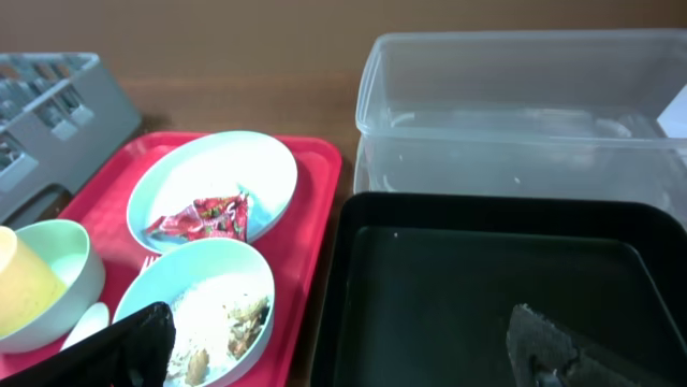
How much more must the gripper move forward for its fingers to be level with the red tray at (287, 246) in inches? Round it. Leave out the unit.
8
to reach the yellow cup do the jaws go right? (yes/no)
No
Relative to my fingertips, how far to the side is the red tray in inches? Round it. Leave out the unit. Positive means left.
2
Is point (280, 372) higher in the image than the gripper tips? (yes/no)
No
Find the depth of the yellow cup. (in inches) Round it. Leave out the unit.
10
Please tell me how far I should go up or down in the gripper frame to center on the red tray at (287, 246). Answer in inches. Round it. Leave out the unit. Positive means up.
-5
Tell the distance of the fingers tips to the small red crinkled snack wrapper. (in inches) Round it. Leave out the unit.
10
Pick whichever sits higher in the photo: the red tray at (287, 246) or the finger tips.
The red tray at (287, 246)
